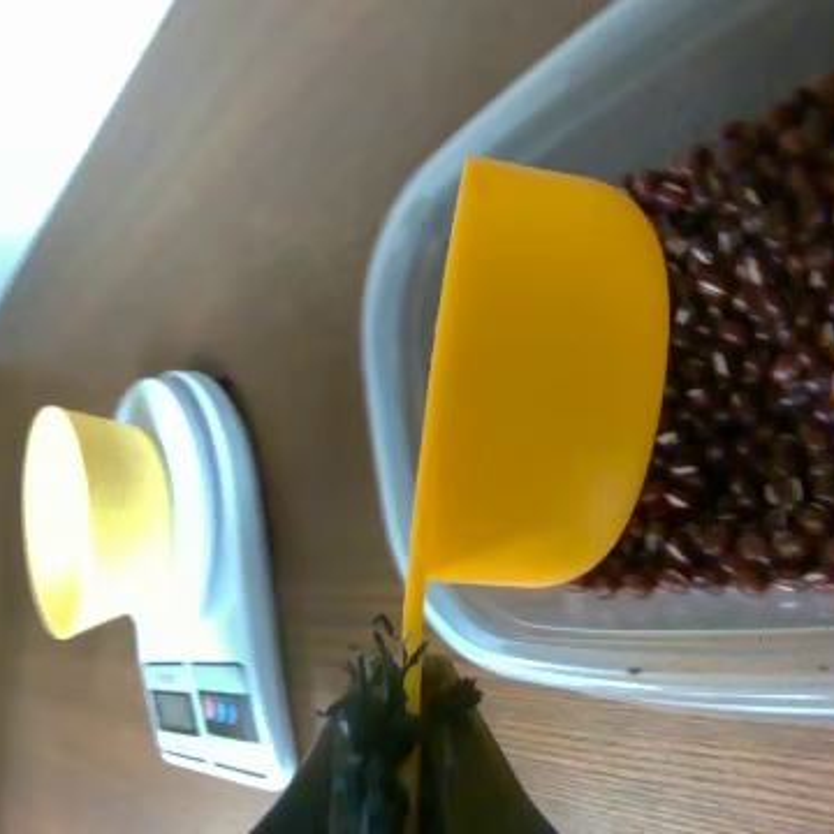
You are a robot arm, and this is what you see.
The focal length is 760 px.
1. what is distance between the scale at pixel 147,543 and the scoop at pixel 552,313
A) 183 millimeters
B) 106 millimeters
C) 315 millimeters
C
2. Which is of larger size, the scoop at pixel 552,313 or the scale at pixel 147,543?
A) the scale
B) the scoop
A
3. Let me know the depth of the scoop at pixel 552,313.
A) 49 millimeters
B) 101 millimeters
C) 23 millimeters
B
